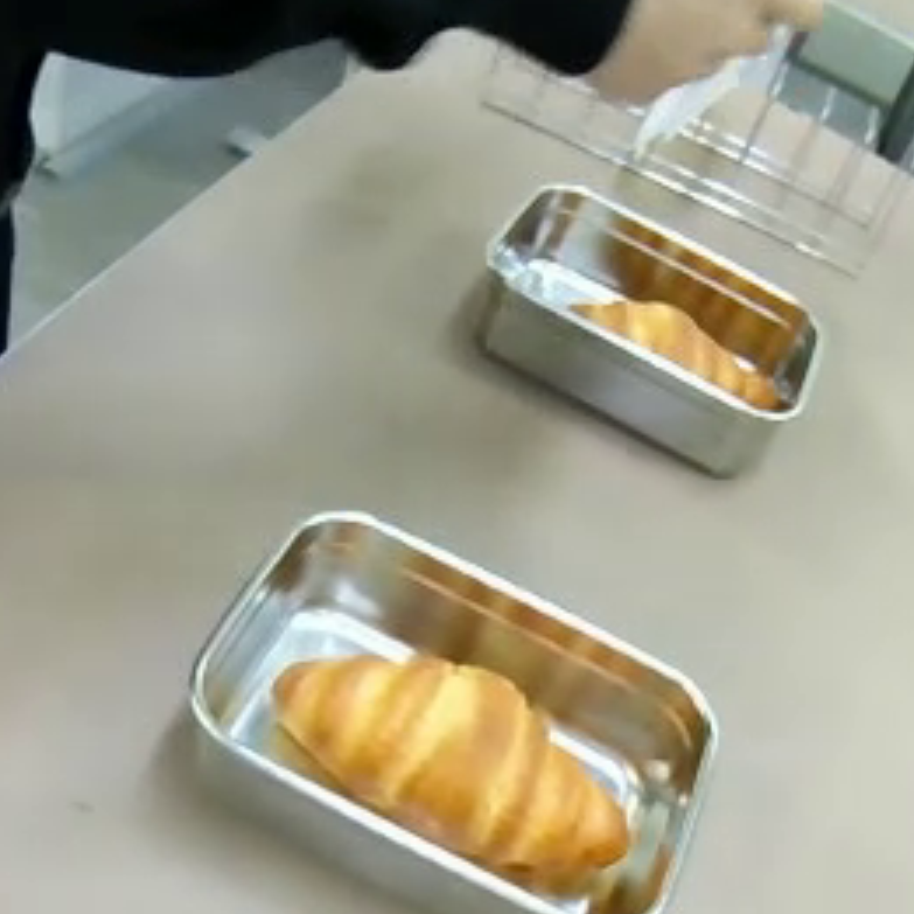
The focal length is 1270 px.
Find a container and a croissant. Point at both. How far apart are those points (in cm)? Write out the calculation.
Container: pixel (355, 590), depth ≈ 50.7 cm
Croissant: pixel (425, 740), depth ≈ 45.8 cm
Offset across the image ≈ 6.0 cm
Depth offset = 50.7 - 45.8 = 4.9 cm
Distance = √(offset across the image² + depth offset²) = √(6.0² + 4.9²) = 7.7 cm
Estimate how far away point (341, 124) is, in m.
0.796
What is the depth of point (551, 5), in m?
0.397
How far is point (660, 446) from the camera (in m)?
0.653
